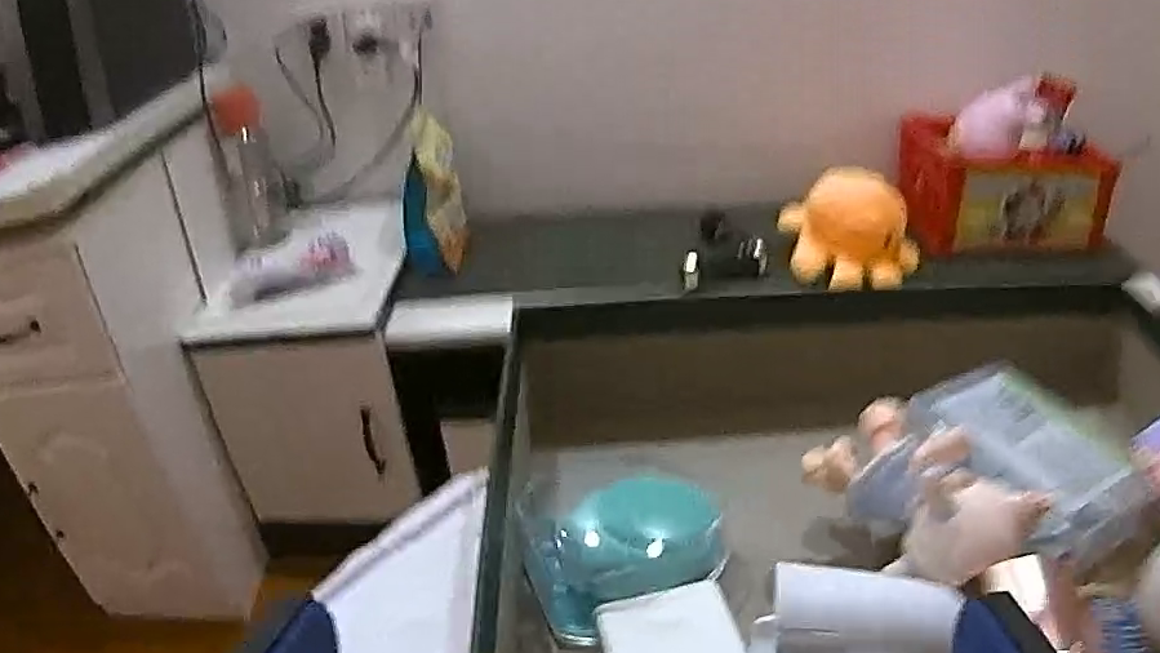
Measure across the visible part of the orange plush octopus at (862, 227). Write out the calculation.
Real span ≈ 16.2 cm
Edge pixels: (794, 244), (906, 217)
Span in the image = √((906 − 794)² + (244 − 217)²) = 115 px
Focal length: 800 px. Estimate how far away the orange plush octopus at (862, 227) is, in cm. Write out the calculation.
Distance from the camera = focal length × real span ÷ span in the image = 800 × 16.2 ÷ 115 = 112.7 cm
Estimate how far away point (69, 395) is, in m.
0.826
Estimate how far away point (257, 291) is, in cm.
103.0
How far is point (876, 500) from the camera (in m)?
0.244
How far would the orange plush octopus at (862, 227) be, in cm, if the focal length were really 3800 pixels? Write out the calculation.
Distance from the camera = focal length × real span ÷ span in the image = 3800 × 16.2 ÷ 115 = 535.3 cm
